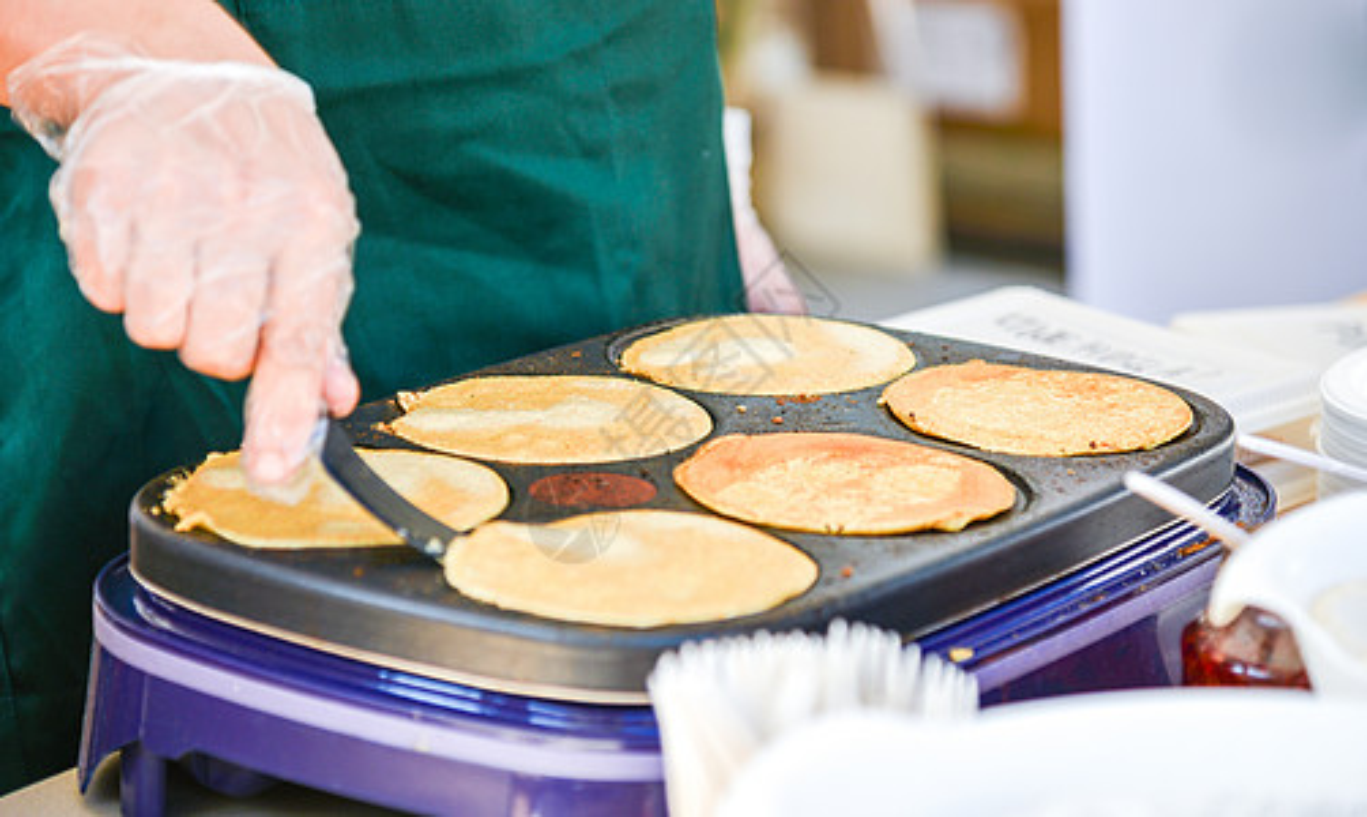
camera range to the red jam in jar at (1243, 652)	704 millimeters
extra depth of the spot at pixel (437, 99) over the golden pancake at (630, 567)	298 millimeters
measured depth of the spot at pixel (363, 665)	745 millimeters
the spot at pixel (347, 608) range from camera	739 millimeters
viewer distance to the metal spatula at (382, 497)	777 millimeters
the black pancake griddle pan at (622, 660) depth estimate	706 millimeters
